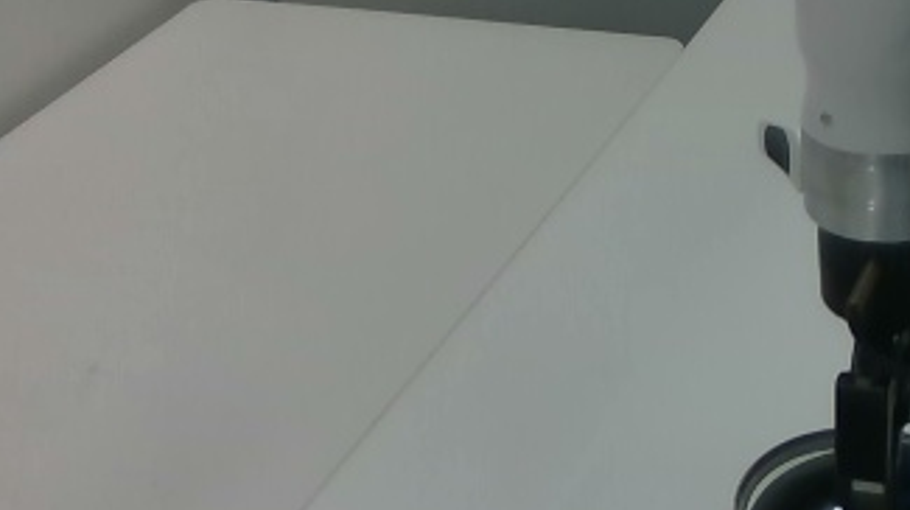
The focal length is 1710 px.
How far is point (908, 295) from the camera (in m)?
0.84
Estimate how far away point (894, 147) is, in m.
0.79
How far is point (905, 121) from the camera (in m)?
0.78
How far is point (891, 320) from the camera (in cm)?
84.7
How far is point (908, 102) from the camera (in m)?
0.78
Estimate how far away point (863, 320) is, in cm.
85.2
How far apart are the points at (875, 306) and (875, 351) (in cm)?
2.7
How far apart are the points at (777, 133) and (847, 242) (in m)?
0.07
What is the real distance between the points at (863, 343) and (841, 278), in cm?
3.6
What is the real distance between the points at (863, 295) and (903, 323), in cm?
2.4
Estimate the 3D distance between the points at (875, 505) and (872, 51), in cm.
24.9
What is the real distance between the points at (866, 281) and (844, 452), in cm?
8.7
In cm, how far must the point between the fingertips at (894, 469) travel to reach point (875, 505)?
6.0
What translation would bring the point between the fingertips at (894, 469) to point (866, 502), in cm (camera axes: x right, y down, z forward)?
-2.2, 1.6, -5.3
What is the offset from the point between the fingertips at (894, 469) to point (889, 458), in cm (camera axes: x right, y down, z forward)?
-1.3, -0.7, -7.2
